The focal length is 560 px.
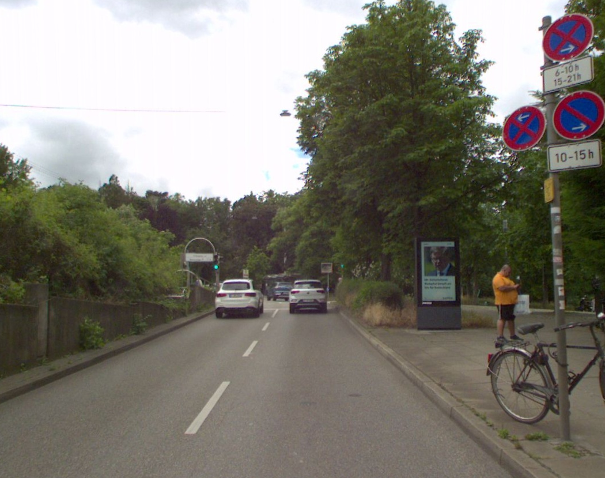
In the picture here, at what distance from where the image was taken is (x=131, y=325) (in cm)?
1473

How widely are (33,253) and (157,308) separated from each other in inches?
238

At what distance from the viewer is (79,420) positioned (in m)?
6.27

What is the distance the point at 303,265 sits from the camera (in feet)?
199

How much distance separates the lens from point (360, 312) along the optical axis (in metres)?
20.7

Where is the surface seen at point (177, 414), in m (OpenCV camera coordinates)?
(-1.50, 2.07, 6.50)

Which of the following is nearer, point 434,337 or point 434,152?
point 434,337

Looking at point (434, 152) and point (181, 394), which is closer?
point (181, 394)

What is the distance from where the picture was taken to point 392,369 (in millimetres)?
9664

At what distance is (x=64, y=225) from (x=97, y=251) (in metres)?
1.01

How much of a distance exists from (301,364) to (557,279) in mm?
17254

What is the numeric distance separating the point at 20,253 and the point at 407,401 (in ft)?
26.9

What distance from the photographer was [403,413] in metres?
6.52

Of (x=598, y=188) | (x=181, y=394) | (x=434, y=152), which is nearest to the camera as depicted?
(x=181, y=394)

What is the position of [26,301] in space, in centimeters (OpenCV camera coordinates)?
(-478, 108, 947)

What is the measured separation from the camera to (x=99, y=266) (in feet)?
41.7

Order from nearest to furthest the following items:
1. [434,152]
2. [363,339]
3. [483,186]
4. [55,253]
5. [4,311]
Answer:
[4,311], [55,253], [363,339], [434,152], [483,186]

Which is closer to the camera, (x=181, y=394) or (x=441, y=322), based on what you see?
(x=181, y=394)

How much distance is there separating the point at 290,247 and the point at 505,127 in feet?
180

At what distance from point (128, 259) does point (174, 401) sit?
8096 mm

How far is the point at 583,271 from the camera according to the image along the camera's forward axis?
405 inches

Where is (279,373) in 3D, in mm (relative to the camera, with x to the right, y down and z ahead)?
(-412, 2285, 9448)

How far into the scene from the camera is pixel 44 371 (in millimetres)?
8925
